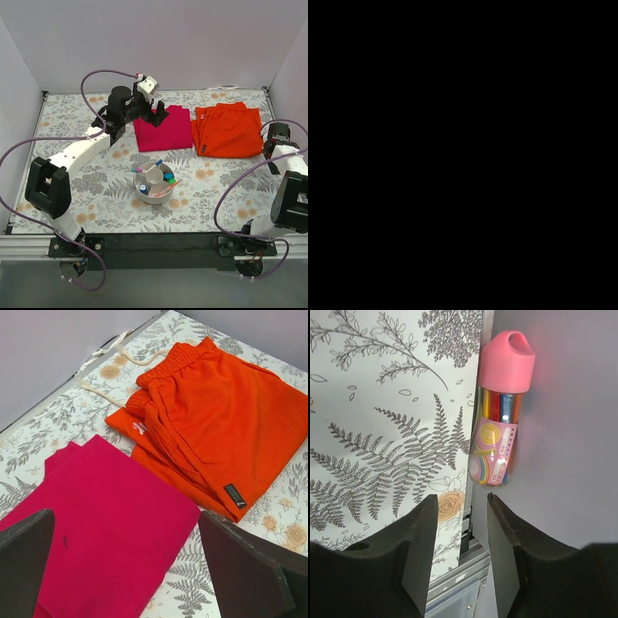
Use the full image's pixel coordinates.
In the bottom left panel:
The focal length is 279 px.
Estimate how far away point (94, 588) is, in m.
0.343
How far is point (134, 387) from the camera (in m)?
0.533
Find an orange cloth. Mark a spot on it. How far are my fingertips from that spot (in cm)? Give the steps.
Where the fingertips would meet: pixel (126, 516), depth ≈ 14.9 cm
Orange cloth: pixel (226, 416), depth ≈ 44.5 cm
Ahead = object depth - fingertip depth = 44.5 - 14.9 = 29.6 cm
Right of the fingertips ≈ 15.9 cm
Down from the fingertips ≈ -12.4 cm
Distance = √(ahead² + right² + down²) = √(29.6² + 15.9² + (-12.4)²) = 35.8 cm
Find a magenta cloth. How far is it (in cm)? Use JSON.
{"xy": [106, 537], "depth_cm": 37.7}
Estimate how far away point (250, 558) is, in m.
0.088
